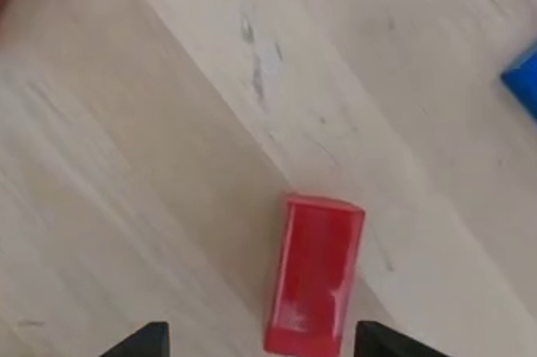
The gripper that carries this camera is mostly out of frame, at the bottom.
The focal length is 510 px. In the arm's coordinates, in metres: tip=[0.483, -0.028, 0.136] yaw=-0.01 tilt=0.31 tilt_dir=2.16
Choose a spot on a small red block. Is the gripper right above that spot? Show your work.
Small red block: at (315, 293)
Going straight down, the gripper lands at: (278, 285)
Error right in the picture ≈ 0.013 m
Error up in the picture ≈ -0.002 m
Picture right, in the arm's axes = (cos(yaw), sin(yaw)) = (cos(-0.01), sin(-0.01)) = (1.000, -0.010)
Picture up, in the arm's axes = (-sin(yaw), cos(yaw)) = (0.010, 1.000)
Move = error right × picture right + error up × picture up = 0.013 × (1.000, -0.010) + (-0.002) × (0.010, 1.000) = (0.013, -0.002) m
Target = tip + move = (0.483, -0.028) + (0.013, -0.002) = (0.496, -0.030) m
Distance to move = √(0.013² + (-0.002)²) = 0.013 m
Lined up (within 0.02 m)? 0.013 < 0.02, so yes
